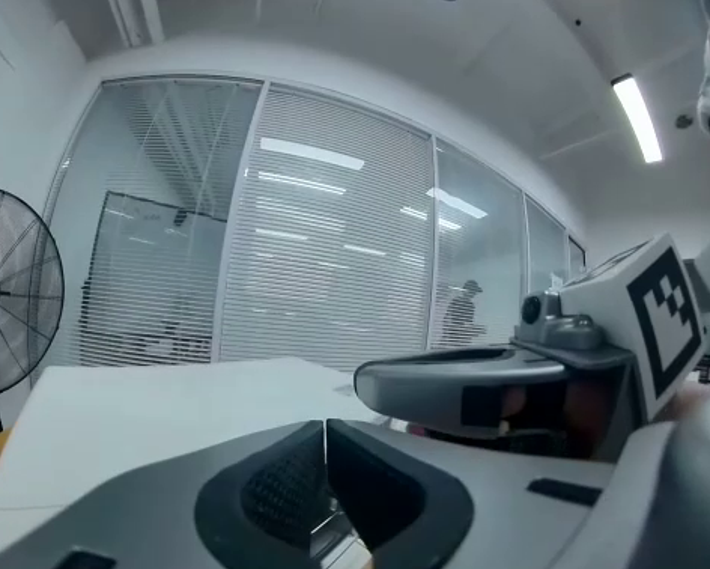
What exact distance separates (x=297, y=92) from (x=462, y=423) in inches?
61.44

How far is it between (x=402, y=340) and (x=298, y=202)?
870 millimetres

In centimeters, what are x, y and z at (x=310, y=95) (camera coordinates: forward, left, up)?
(110.0, 21.8, 109.9)

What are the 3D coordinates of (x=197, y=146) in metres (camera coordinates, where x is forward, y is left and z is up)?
(0.863, 0.736, 0.696)

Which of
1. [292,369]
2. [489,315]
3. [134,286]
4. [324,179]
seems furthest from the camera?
[489,315]

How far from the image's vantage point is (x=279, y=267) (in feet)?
3.147

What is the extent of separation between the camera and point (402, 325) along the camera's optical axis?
1184 mm

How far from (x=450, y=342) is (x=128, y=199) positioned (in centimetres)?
187.3

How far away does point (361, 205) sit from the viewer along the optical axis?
114.8 centimetres

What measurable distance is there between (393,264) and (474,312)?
680 mm

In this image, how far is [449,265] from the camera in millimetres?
1350

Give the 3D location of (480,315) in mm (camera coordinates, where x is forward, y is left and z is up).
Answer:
(1439, -840, -193)

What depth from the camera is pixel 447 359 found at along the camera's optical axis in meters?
0.144

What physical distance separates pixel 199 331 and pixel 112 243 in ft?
1.982

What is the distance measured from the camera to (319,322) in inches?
39.84

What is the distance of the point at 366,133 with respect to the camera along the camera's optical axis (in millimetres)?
1208

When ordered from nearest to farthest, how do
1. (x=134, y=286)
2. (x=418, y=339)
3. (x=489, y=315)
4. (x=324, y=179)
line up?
(x=134, y=286)
(x=324, y=179)
(x=418, y=339)
(x=489, y=315)

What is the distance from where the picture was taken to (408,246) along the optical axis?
1.240m

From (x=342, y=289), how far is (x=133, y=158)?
1.247 metres

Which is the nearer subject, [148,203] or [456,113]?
[148,203]

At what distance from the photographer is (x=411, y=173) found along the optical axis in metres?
1.301

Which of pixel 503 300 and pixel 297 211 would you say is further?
pixel 503 300
